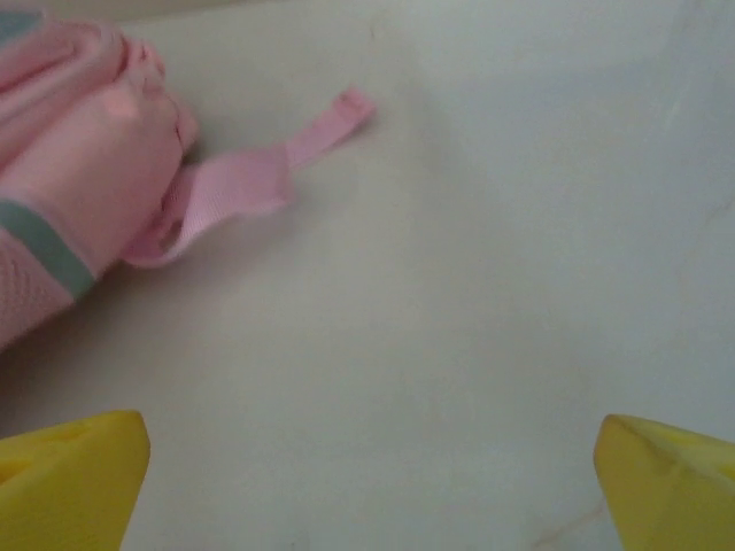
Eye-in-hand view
Tell me the sideways distance I'd have to cover to line up with the bag located at column 98, row 189.
a. 0.100 meters to the left
b. 0.100 meters to the right
a
how far to the pink strap located at column 204, row 198 from gripper tips in each direction
a. 0.066 meters to the left, then 0.019 meters up, then 0.105 meters forward
b. 0.066 meters to the right, then 0.019 meters up, then 0.105 meters forward
a
How far ahead along the tool axis is the bag located at column 98, row 189 from the TCP?
a. 0.090 meters
b. 0.182 meters
a
